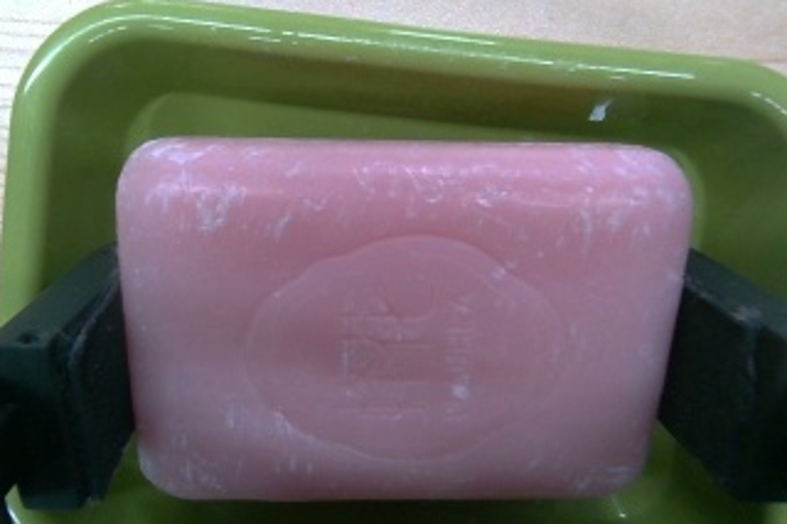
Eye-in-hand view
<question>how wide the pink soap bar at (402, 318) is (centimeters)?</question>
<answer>~4.9 cm</answer>
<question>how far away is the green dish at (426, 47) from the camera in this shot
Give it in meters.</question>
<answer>~0.072 m</answer>
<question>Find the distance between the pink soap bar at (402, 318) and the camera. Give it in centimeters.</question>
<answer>~7.0 cm</answer>
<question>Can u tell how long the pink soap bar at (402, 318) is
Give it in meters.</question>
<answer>~0.075 m</answer>
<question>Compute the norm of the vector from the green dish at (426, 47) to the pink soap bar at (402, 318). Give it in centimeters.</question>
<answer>~3.6 cm</answer>
